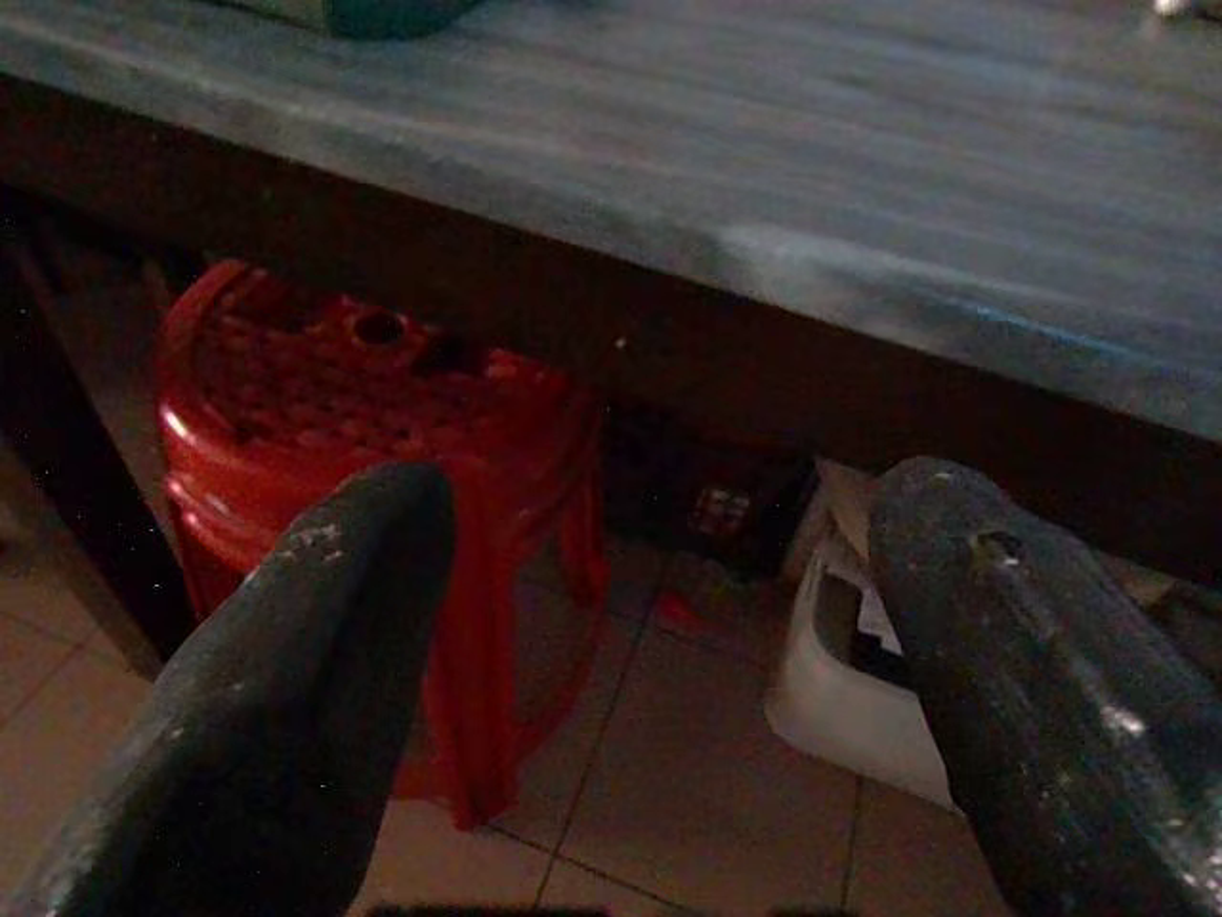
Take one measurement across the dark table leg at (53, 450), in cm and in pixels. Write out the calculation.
Physical span ~ 5.7 cm
Endpoints: (25, 465), (104, 426)
Apparent span = sqrt((104 - 25)**2 + (465 - 426)**2) = 88 px
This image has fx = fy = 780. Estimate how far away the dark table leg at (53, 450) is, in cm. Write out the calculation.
Depth = focal length * physical span / apparent span = 780 * 5.7 / 88 = 50.5 cm
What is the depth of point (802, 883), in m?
0.748
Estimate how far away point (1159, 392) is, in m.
0.183
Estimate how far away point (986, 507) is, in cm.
8.2
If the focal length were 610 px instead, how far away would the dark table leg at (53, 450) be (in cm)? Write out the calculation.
Depth = focal length * physical span / apparent span = 610 * 5.7 / 88 = 39.5 cm
